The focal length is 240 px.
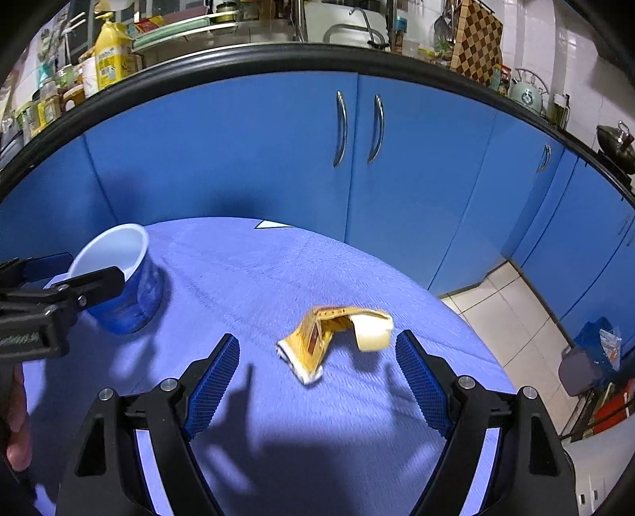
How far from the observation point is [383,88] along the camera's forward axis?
272mm

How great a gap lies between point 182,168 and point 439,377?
13.20 inches

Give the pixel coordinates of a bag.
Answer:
[595, 349]

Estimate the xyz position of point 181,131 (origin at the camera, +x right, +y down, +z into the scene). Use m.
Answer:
(-0.165, -0.168, 0.228)

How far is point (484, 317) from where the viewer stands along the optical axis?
84.3 centimetres

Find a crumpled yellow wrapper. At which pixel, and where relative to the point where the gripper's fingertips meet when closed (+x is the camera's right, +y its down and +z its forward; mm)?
[309,342], offset (-5, 6, 10)

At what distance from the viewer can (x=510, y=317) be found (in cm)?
83.5

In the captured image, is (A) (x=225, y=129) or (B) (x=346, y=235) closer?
(A) (x=225, y=129)

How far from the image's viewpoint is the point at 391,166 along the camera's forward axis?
38.3cm

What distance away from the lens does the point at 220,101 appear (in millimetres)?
221

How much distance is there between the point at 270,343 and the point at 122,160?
0.294 metres

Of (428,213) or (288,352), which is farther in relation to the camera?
(428,213)

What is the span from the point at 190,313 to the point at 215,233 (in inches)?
3.76

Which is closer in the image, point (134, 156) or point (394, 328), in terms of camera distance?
point (394, 328)

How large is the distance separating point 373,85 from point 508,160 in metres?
0.480

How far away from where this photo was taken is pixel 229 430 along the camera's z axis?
4.47 inches

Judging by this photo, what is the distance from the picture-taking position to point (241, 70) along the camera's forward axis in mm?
202

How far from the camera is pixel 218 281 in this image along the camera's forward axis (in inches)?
7.47

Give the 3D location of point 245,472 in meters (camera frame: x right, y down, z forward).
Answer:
(-0.040, 0.113, 0.096)
